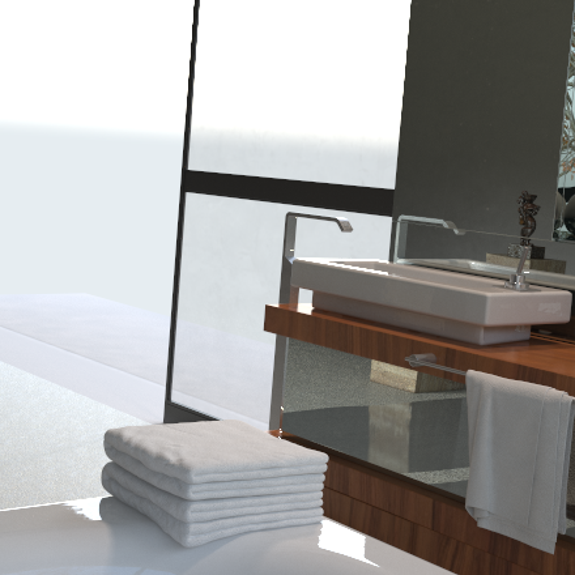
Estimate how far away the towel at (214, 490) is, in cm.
217.0
